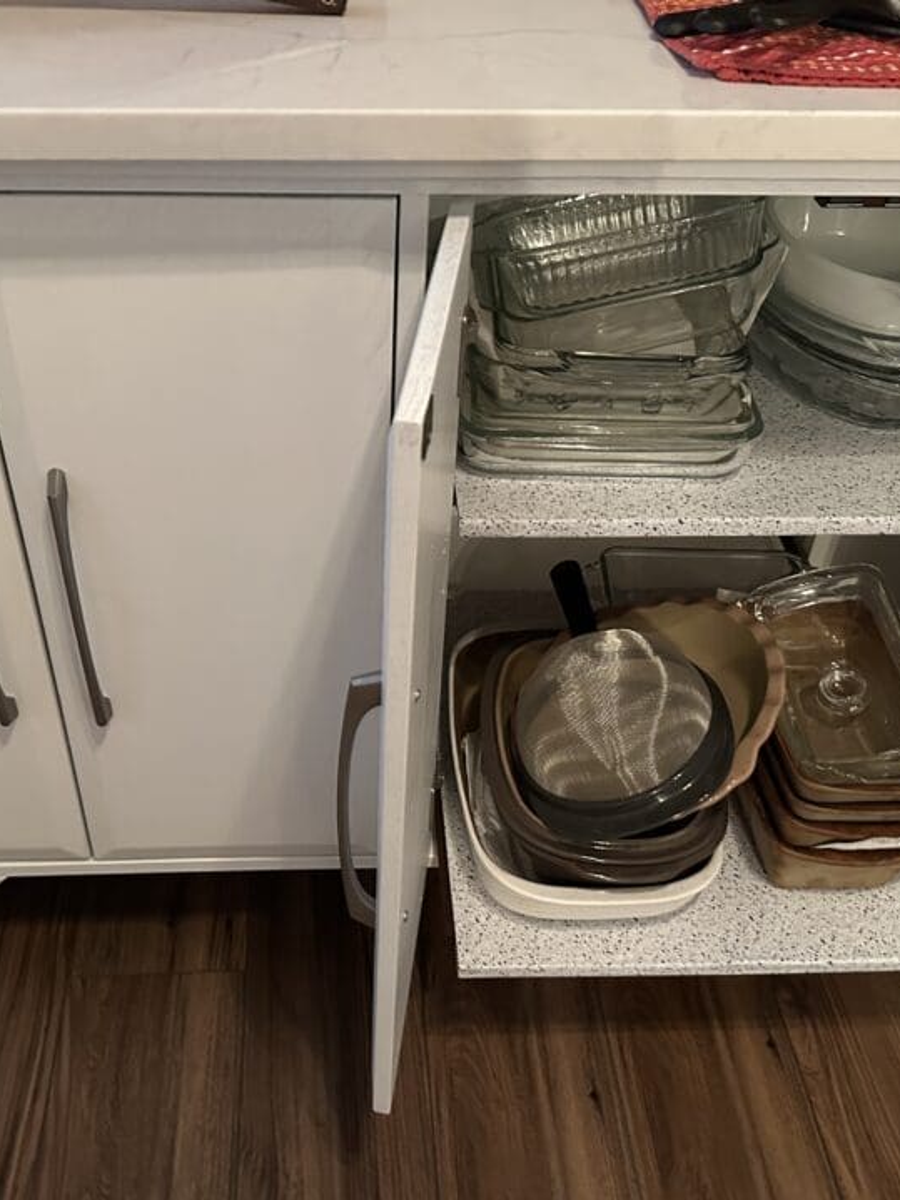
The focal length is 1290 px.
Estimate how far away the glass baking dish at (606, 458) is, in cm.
107.4
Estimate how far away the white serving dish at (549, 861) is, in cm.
114.2
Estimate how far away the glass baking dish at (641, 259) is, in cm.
108.4
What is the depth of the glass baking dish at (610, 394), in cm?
106.4
